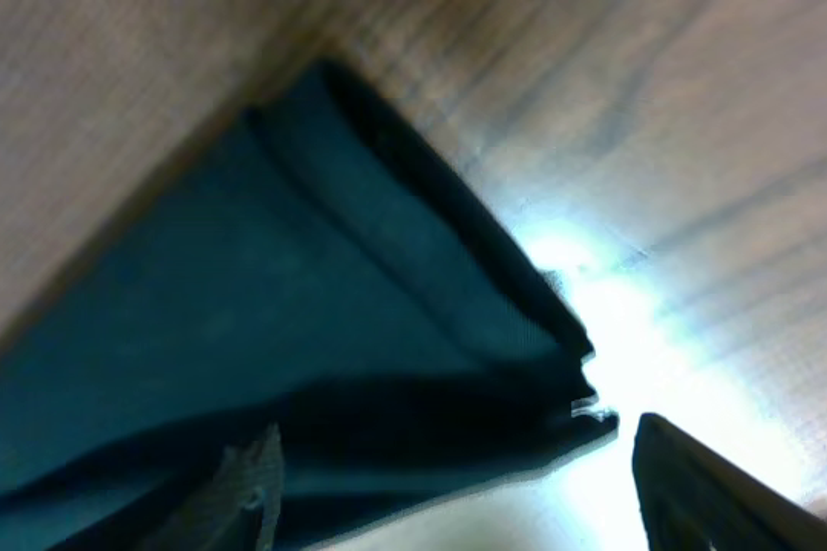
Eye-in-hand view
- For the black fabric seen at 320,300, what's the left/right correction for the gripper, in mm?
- 41 millimeters to the left
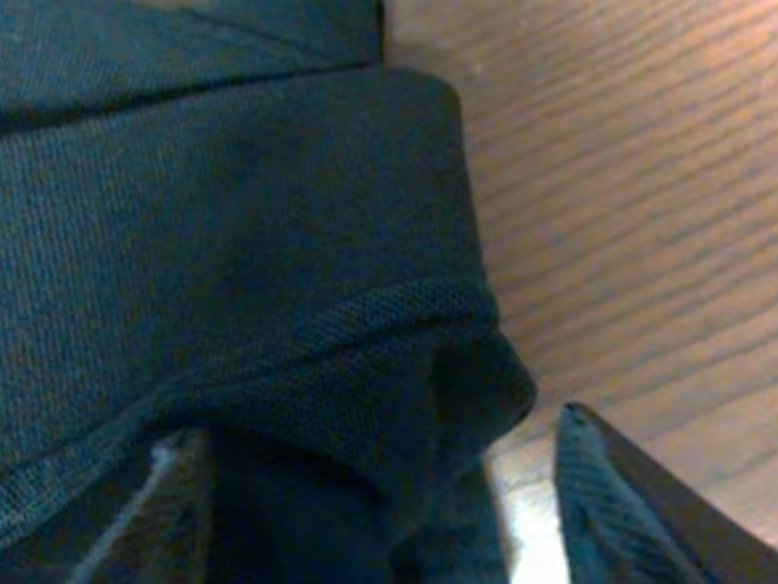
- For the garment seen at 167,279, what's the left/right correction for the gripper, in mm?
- 40 millimeters to the left
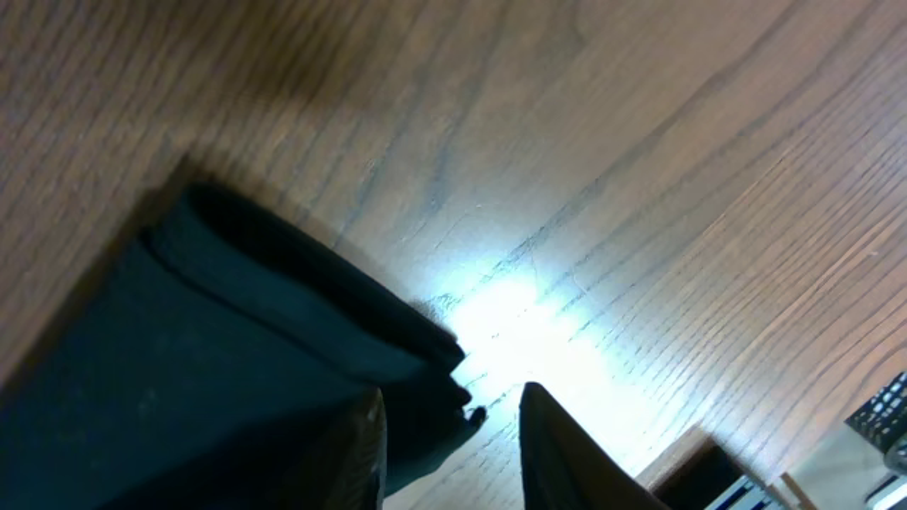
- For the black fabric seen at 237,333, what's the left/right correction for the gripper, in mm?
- 76 millimeters to the left
